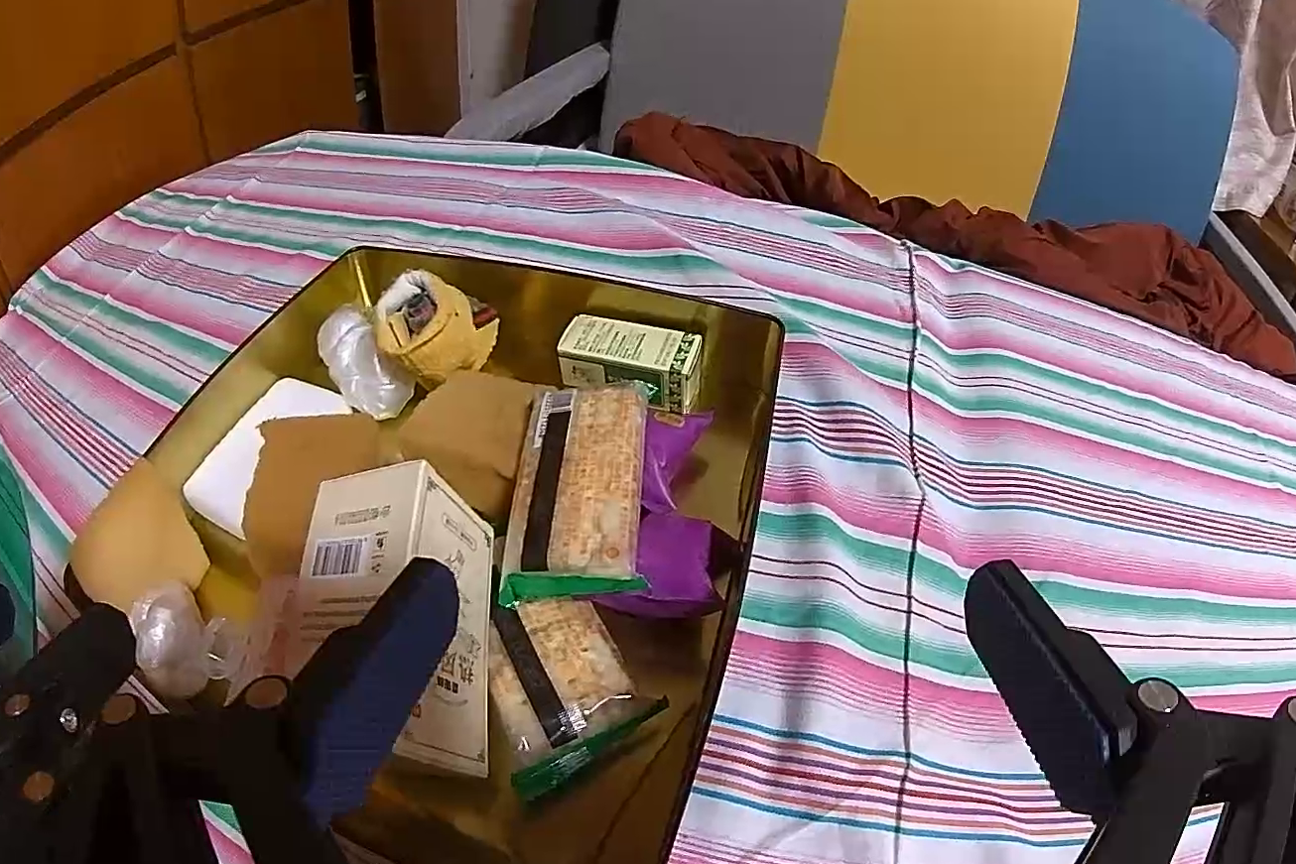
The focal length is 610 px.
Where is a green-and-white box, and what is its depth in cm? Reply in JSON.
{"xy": [600, 348], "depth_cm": 30.8}
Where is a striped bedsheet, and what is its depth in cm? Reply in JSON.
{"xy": [832, 859], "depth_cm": 16.2}
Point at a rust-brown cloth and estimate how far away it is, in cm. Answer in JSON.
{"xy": [1146, 273], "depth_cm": 56.0}
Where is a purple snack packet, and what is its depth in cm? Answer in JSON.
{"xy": [672, 546], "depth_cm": 22.3}
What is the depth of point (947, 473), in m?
0.311
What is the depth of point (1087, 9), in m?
0.721
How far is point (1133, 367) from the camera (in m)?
0.409
